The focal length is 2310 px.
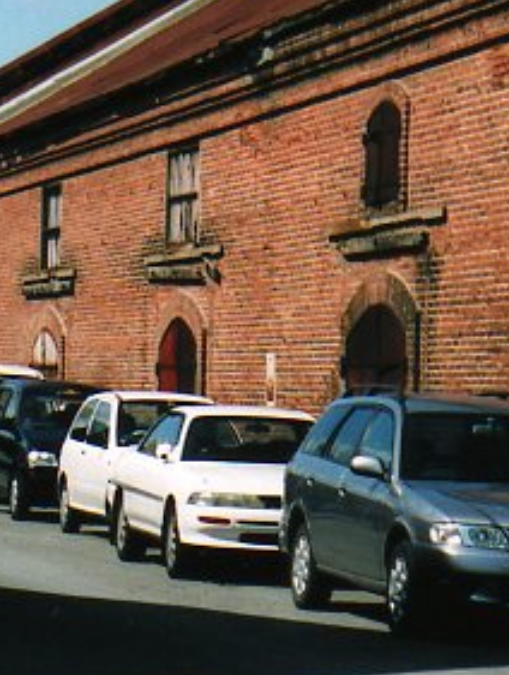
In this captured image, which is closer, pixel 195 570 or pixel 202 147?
pixel 195 570

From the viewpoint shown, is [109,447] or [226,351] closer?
[109,447]

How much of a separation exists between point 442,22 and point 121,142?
470 inches

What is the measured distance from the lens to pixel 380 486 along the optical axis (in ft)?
54.3

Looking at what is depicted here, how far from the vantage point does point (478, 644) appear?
15922 millimetres

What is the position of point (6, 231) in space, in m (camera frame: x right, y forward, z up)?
(-4.55, 42.31, 1.93)

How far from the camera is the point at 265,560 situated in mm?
20693

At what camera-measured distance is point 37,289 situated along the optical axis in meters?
39.6

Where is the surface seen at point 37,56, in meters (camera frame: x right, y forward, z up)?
(-5.09, 54.24, 6.57)

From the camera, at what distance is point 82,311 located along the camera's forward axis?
1475 inches

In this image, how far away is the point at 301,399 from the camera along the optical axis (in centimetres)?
2817

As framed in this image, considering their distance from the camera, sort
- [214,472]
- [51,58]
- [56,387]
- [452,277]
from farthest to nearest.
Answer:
[51,58]
[56,387]
[452,277]
[214,472]

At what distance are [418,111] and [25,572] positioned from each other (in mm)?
7987

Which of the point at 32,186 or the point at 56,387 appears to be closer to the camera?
the point at 56,387

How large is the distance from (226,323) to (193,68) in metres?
3.70

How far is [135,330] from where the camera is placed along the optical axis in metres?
34.6

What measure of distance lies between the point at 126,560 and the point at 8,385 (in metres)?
7.91

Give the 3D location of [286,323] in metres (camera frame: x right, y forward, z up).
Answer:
(0.40, 28.78, 0.18)

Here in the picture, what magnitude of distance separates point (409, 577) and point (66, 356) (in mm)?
23239

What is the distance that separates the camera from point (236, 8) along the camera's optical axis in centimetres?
3615

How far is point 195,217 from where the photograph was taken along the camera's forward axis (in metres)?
32.4

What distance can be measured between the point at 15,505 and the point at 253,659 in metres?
14.3

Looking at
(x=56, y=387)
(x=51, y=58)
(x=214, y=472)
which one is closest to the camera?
(x=214, y=472)
